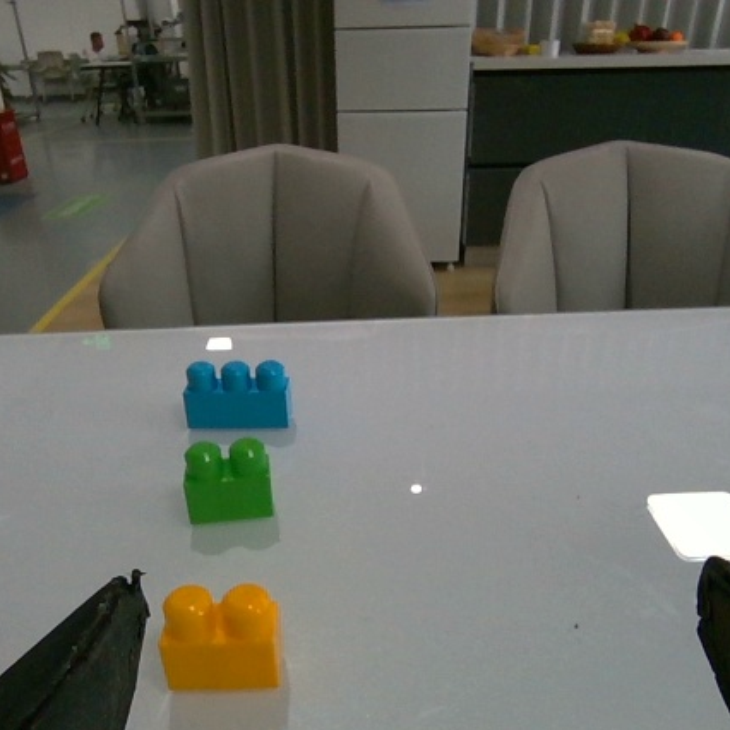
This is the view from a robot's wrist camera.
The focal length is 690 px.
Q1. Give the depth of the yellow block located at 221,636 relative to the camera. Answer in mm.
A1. It's 369 mm away.

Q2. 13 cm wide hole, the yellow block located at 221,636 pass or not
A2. yes

